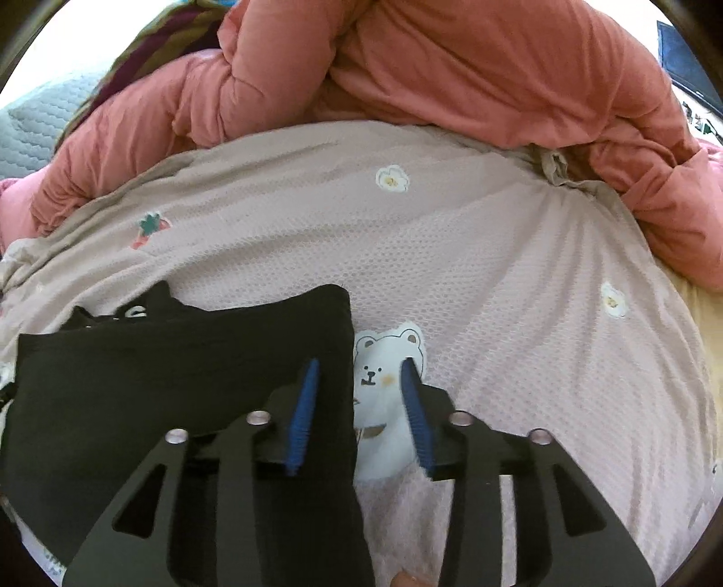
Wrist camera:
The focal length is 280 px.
Input: Let me know how far beyond the surface at (215,332) the surface at (454,105) sits along the viewing direction. Report lengths in centimetres. Roughly is fine. Digits only.
Output: 12
Input: From the camera, how far is the surface at (169,175) in centimetres? Roughly is fine. Digits only.
Output: 30
Input: What's the 3D distance the surface at (454,105) to the surface at (308,314) in centimetres? Roughly is fine. Digits only.
Output: 31
Input: Hey, which is nearer the camera, the surface at (173,330) or the surface at (378,98)?
Output: surface at (173,330)
Input: Depth estimate for the surface at (313,318), please. Report lengths in centimetres. Roughly is fine. Digits only.
Output: 15
Input: How much distance separates the camera from the surface at (308,314) in centimetres? Roughly is fine. Digits only.
Output: 16
